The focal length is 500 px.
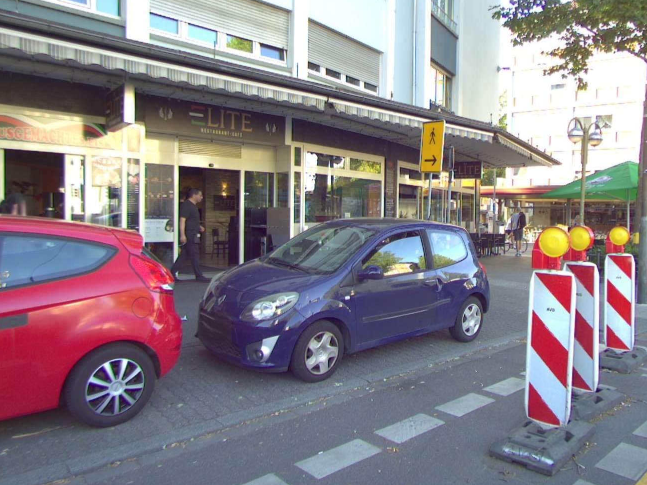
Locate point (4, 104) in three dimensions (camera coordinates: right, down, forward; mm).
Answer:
(-4931, -2079, 8144)

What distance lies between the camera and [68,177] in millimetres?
8808

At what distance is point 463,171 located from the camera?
678 inches

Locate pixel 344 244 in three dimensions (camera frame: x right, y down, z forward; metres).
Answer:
(0.23, 0.02, 5.25)

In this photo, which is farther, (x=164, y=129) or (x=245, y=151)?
(x=245, y=151)

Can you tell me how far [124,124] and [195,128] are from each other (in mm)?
1269

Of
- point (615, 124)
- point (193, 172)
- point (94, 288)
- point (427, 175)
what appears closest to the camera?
point (94, 288)

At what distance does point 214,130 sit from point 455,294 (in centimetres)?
637

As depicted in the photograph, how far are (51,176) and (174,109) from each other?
7.54 meters

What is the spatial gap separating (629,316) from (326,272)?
542cm

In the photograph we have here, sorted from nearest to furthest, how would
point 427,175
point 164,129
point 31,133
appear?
point 31,133 → point 164,129 → point 427,175

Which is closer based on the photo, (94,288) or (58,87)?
(94,288)

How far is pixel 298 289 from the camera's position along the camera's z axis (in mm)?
4637

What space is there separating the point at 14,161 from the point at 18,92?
195 inches

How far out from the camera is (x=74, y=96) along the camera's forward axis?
28.5ft

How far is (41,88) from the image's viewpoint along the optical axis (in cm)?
839

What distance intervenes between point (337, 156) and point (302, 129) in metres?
1.78

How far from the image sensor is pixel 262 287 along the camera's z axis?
474 cm

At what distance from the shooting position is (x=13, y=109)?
26.9 ft

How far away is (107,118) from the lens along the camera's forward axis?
347 inches

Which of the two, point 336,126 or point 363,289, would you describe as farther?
point 336,126

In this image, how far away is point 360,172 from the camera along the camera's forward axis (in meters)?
13.0

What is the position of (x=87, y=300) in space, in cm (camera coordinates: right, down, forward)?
(-162, 38, 361)
